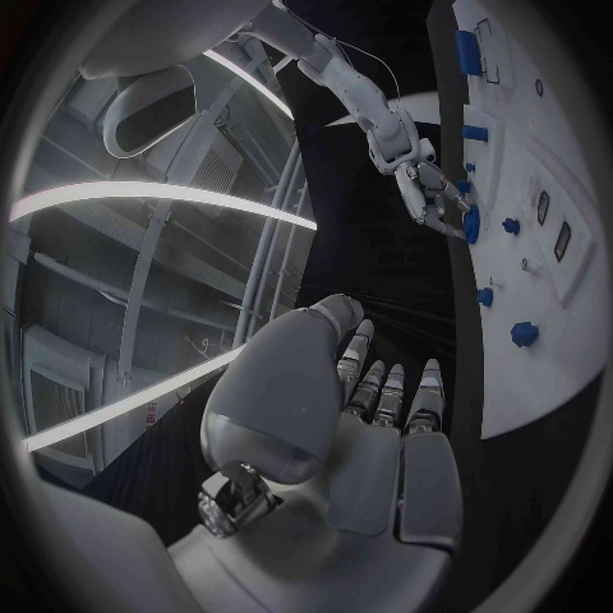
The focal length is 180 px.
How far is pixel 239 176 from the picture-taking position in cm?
236.7

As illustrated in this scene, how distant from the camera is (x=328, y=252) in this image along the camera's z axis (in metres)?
1.588

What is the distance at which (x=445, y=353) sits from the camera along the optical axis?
2.598 ft

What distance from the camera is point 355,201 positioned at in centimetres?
141.7

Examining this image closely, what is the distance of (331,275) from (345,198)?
1.928ft

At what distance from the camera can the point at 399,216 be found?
1.293 m

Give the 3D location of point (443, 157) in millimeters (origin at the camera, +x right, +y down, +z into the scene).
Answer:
(476, -425, 420)

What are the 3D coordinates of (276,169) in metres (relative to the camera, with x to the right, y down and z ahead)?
(-0.597, -2.003, 2.757)

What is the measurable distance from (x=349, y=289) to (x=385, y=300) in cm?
28.7

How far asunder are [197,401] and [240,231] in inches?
82.92

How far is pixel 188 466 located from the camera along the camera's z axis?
50.6 cm

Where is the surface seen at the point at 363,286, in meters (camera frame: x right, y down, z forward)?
(0.406, -0.125, 1.275)

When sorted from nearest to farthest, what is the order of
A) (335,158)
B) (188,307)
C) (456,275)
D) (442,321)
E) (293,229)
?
(456,275) → (442,321) → (335,158) → (188,307) → (293,229)

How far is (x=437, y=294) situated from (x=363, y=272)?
56.9 centimetres

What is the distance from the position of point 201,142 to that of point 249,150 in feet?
2.782

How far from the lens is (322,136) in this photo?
3.969ft

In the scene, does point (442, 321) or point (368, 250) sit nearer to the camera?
point (442, 321)

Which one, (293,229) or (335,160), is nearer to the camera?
(335,160)

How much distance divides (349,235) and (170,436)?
174.8cm

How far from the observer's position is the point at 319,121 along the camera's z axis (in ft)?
3.766

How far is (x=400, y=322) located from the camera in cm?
102.1

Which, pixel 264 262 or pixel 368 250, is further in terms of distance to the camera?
pixel 264 262

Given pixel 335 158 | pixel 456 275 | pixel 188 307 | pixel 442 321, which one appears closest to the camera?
pixel 456 275
